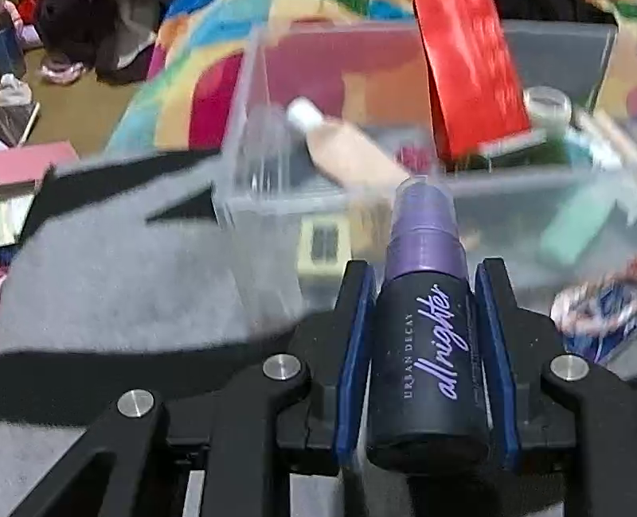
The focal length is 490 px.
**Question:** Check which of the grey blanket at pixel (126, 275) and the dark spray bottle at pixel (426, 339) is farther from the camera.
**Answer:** The grey blanket

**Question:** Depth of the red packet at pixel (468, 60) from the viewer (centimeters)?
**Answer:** 26.0 cm

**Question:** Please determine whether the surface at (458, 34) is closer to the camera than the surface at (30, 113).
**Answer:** Yes

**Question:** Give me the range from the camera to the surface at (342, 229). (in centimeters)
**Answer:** 17.8 cm

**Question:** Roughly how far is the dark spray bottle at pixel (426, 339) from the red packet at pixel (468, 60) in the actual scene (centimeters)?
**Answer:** 22.0 cm

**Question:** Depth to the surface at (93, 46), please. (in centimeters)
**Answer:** 82.3 cm

